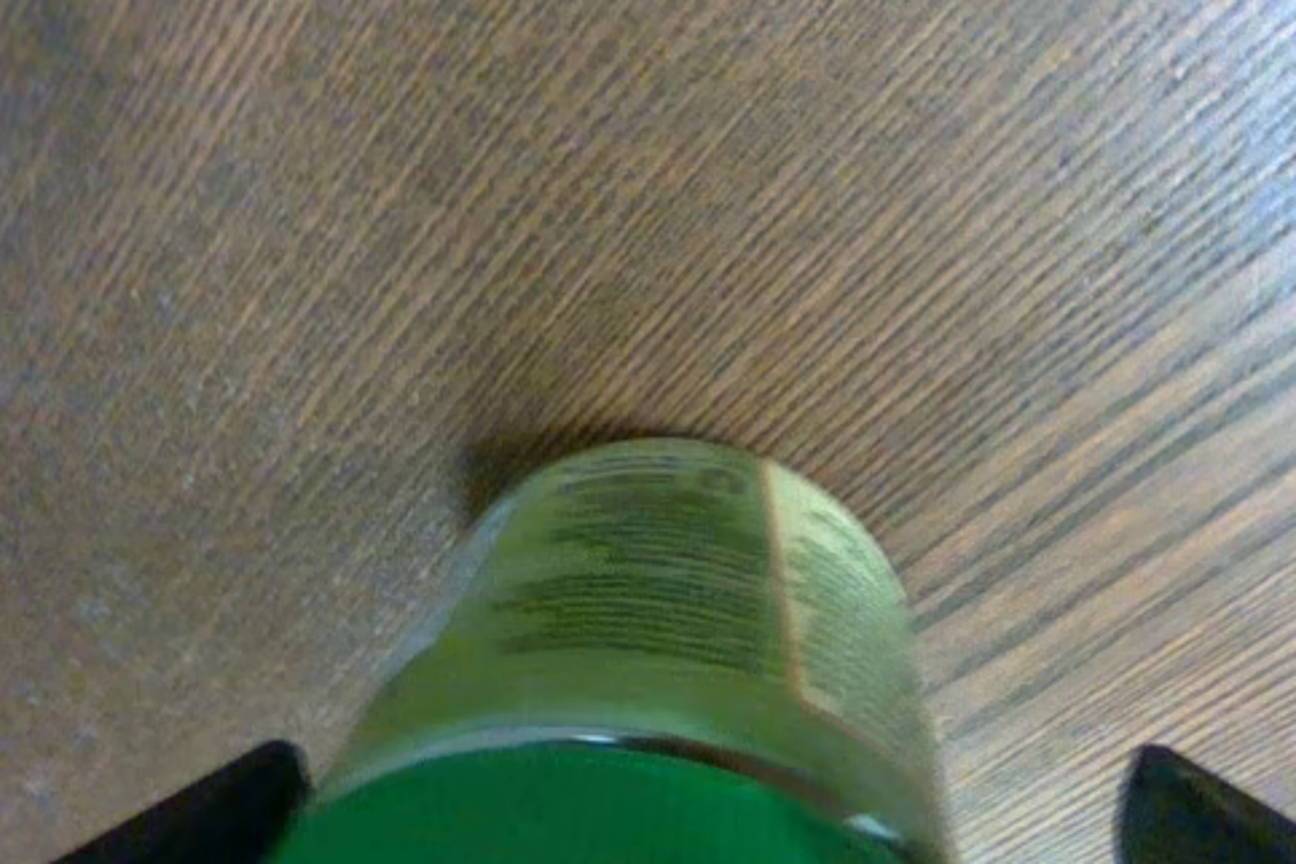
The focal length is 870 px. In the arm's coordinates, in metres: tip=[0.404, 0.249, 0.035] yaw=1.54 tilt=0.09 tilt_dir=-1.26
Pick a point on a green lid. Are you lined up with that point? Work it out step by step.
Green lid: at (532, 851)
Going straight down, the gripper lands at: (730, 583)
Error right in the image ≈ -0.009 m
Error up in the image ≈ 0.024 m, after correcting for the viewing angle (in raw pixels, the point is below the landing spot)
Image right, in the arm's axes = (cos(yaw), sin(yaw)) = (cos(1.54), sin(1.54)) = (0.031, 1.000)
Image up, in the arm's axes = (-sin(yaw), cos(yaw)) = (-1.000, 0.031)
Move = error right * image right + error up * image up = -0.009 * (0.031, 1.000) + 0.024 * (-1.000, 0.031) = (-0.024, -0.008) m
New position = tip + move = (0.404, 0.249) + (-0.024, -0.008) = (0.380, 0.241) m
Distance to move = sqrt((-0.024)^2 + (-0.008)^2) = 0.025 m
Lined up (within 0.02 m)? 0.025 >= 0.02, so no
